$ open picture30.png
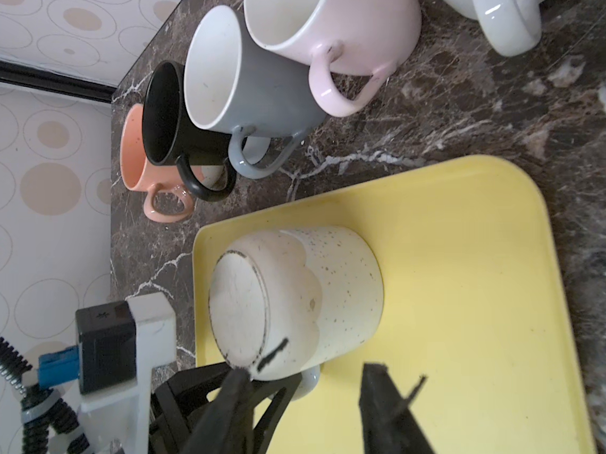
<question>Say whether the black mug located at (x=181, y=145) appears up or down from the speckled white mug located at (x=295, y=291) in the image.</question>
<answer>Up</answer>
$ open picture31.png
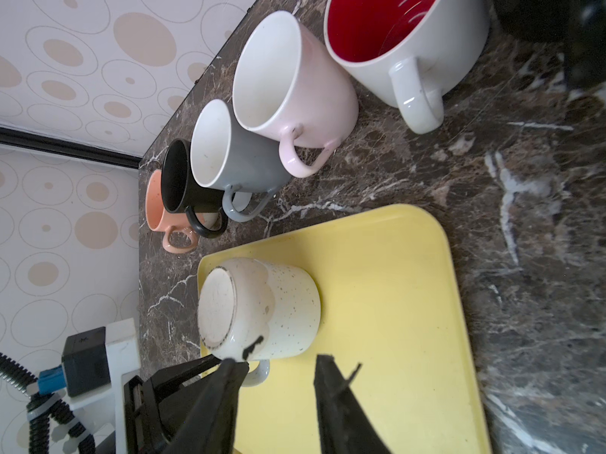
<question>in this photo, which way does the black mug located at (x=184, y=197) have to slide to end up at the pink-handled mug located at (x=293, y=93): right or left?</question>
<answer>Right</answer>
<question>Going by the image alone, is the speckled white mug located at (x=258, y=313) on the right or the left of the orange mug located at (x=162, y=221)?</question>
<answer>Right</answer>
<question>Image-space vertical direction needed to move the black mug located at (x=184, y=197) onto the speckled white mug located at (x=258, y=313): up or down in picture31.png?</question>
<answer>Down</answer>
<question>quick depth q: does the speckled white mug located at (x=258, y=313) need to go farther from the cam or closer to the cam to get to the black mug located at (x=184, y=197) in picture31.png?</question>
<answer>Farther</answer>
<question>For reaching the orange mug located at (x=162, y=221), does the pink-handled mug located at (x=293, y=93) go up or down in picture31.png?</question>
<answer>Down</answer>
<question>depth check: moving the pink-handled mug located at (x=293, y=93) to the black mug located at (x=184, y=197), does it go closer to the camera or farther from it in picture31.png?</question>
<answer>Farther</answer>
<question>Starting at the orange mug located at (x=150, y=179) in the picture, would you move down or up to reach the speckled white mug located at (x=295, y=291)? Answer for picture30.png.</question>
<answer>Down</answer>
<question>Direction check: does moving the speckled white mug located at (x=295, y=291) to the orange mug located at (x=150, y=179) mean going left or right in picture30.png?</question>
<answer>Left</answer>
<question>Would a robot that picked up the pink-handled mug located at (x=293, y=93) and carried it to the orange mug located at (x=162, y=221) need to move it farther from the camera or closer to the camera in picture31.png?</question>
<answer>Farther</answer>
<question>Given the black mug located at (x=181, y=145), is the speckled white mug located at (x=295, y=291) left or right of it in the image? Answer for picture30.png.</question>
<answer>Right</answer>
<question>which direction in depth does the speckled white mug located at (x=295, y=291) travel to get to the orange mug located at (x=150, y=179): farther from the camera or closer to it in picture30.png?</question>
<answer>Farther</answer>
